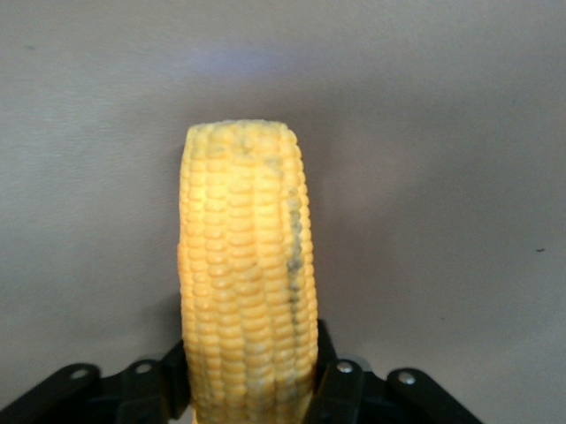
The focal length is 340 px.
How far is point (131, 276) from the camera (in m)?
0.142
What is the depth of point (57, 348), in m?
0.149
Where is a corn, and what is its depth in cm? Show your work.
Pixel: (250, 331)
Endpoints: (179, 277), (312, 269)
Apparent size = √((312 − 179)² + (277 − 269)²) = 133 px
Real size ≈ 4.4 cm
Depth = focal length × real size / apparent size = 340 × 4.4 / 133 = 11.2 cm
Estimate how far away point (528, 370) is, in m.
0.172
